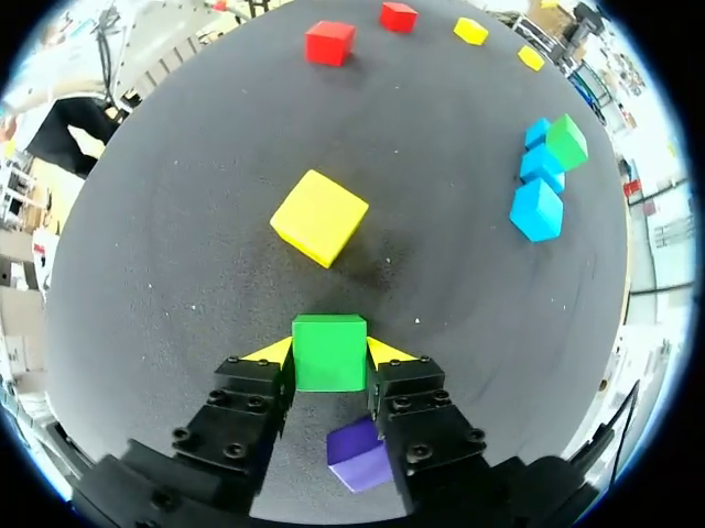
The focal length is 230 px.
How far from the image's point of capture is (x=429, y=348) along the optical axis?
11.6 centimetres

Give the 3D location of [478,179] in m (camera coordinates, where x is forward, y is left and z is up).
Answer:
(0.131, -0.096, 0.052)

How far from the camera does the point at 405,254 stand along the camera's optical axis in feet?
0.401

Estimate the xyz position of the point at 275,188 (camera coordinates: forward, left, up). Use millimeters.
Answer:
(124, 35, 38)

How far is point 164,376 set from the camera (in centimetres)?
10.5

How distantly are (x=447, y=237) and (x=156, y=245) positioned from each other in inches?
7.08

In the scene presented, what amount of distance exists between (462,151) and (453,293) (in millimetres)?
98

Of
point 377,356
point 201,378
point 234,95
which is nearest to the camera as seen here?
point 377,356

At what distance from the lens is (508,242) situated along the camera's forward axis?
127mm

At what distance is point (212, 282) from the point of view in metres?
0.116

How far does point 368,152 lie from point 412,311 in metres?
0.096

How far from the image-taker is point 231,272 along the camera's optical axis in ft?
0.383

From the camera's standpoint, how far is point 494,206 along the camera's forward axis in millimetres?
129

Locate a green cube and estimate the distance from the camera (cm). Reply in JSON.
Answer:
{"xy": [329, 351], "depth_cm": 8.6}

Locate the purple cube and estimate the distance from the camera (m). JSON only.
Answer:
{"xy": [359, 453], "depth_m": 0.079}

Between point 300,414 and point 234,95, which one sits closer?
point 300,414

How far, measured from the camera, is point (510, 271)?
0.407ft

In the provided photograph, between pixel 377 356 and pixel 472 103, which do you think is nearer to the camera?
pixel 377 356

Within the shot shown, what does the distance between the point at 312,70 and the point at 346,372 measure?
0.200m

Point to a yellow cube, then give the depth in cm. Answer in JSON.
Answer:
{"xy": [321, 217], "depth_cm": 9.1}
